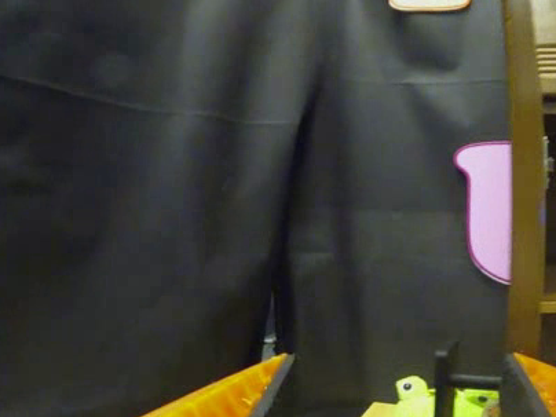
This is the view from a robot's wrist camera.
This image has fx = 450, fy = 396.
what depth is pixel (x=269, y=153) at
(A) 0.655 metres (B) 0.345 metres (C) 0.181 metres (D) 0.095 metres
A

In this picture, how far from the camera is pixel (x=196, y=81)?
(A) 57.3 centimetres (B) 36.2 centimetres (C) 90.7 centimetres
A

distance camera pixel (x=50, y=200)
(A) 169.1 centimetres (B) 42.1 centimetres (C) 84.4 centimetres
B

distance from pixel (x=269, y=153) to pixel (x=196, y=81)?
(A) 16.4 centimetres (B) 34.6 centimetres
A

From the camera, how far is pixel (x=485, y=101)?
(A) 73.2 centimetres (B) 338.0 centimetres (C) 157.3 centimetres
A

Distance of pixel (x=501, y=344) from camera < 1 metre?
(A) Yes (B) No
A

